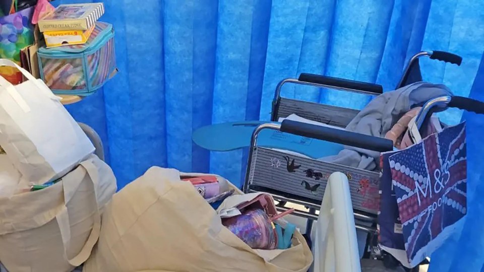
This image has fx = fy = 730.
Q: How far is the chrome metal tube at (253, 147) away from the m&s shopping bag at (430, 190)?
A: ~52 centimetres
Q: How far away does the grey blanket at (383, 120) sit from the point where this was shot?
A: ~225 centimetres
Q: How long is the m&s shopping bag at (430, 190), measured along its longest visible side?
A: ~39 centimetres
